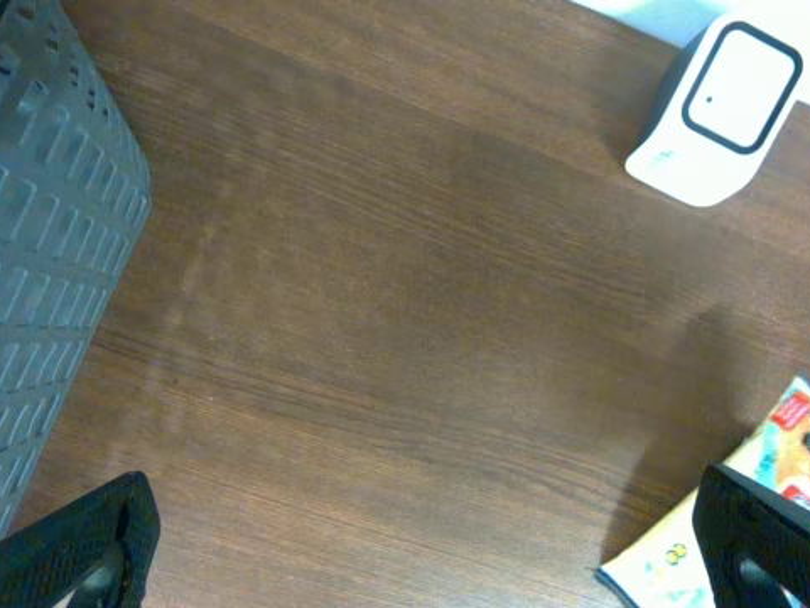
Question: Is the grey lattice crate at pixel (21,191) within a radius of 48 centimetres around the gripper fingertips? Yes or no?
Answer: yes

